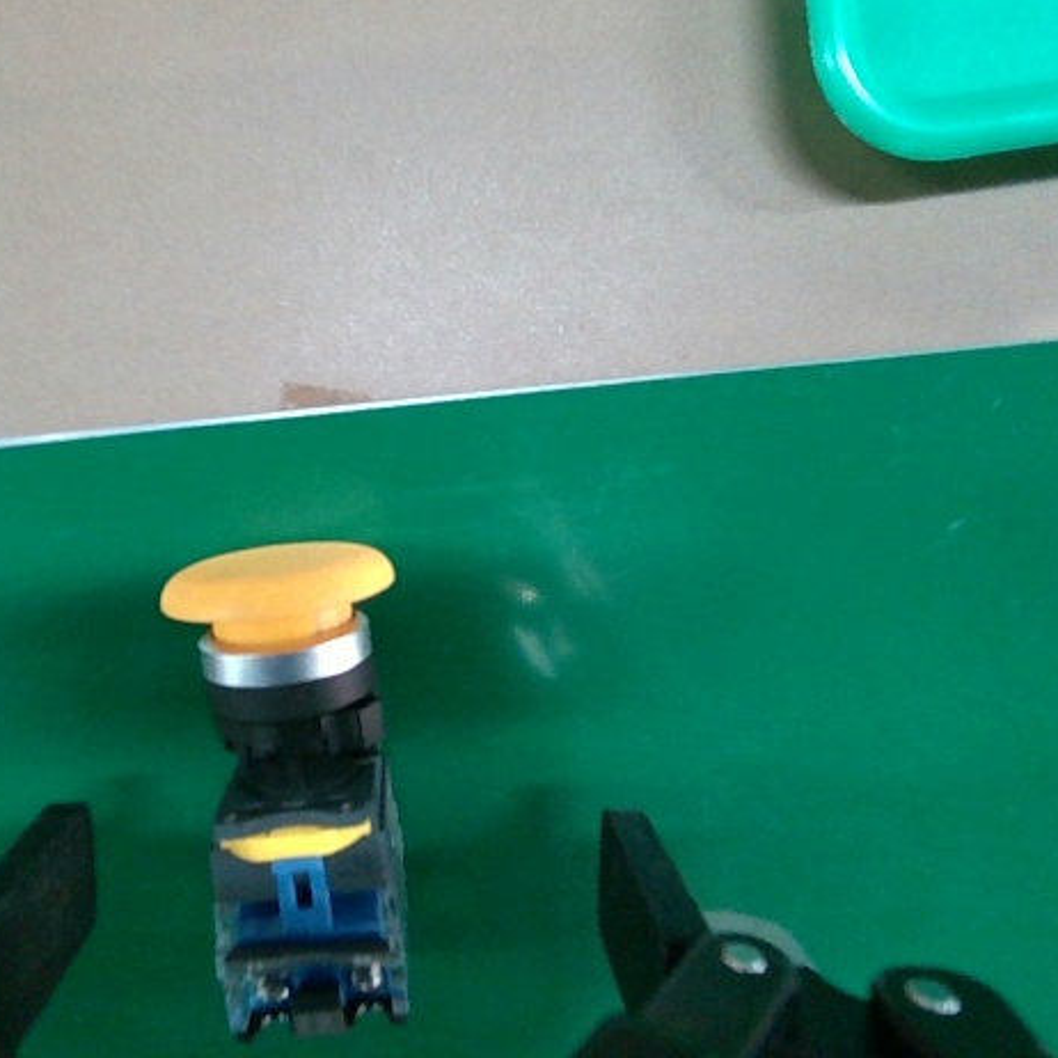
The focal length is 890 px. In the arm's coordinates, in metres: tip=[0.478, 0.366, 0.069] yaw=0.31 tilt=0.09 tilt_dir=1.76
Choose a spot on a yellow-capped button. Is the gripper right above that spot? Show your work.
Yellow-capped button: pixel (282, 598)
Going straight down, the gripper lands at: (355, 834)
Error right in the image ≈ -0.010 m
Error up in the image ≈ 0.046 m
Image right, in the arm's axes = (cos(yaw), sin(yaw)) = (cos(0.31), sin(0.31)) = (0.952, 0.305)
Image up, in the arm's axes = (-sin(yaw), cos(yaw)) = (-0.305, 0.952)
Move = error right × image right + error up × image up = -0.010 × (0.952, 0.305) + 0.046 × (-0.305, 0.952) = (-0.024, 0.041) m
New position = tip + move = (0.478, 0.366) + (-0.024, 0.041) = (0.454, 0.407) m
Distance to move = √((-0.024)² + 0.041²) = 0.048 m
Lined up (within 0.02 m)? 0.048 ≥ 0.02, so no
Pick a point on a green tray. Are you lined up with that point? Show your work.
Green tray: pixel (807, 612)
Going straight down, the gripper lands at: (355, 834)
Error right in the image ≈ 0.087 m
Error up in the image ≈ 0.039 m
Image right, in the arm's axes = (cos(yaw), sin(yaw)) = (cos(0.31), sin(0.31)) = (0.952, 0.305)
Image up, in the arm's axes = (-sin(yaw), cos(yaw)) = (-0.305, 0.952)
Move = error right × image right + error up × image up = 0.087 × (0.952, 0.305) + 0.039 × (-0.305, 0.952) = (0.071, 0.064) m
New position = tip + move = (0.478, 0.366) + (0.071, 0.064) = (0.549, 0.430) m
Distance to move = √(0.071² + 0.064²) = 0.096 m
Lined up (within 0.02 m)? 0.096 ≥ 0.02, so no
